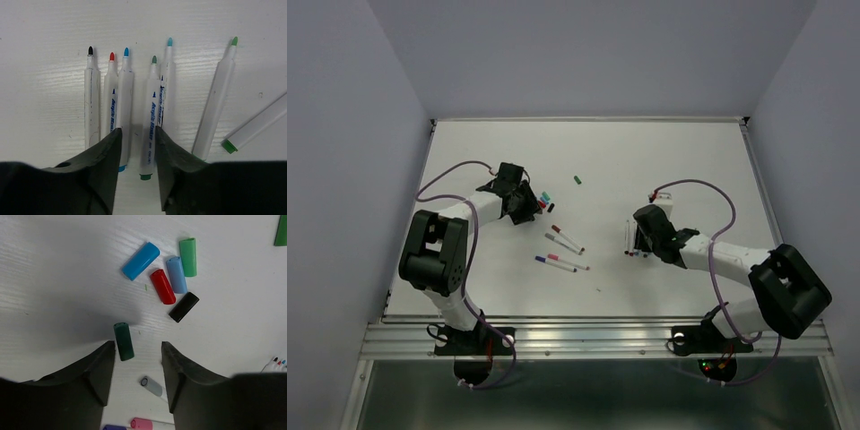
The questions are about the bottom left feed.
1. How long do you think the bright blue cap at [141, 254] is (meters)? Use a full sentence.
Tip to tip, the bright blue cap at [141, 254] measures about 0.031 m.
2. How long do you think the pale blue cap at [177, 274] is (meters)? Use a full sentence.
Tip to tip, the pale blue cap at [177, 274] measures about 0.031 m.
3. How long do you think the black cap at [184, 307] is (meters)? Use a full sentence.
Tip to tip, the black cap at [184, 307] measures about 0.030 m.
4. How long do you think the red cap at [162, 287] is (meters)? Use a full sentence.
Tip to tip, the red cap at [162, 287] measures about 0.032 m.
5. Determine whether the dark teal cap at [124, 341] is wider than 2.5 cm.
nope
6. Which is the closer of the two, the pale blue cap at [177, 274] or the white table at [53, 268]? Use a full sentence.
Weighing the pale blue cap at [177, 274] against the white table at [53, 268] for camera distance, the nearer is the white table.
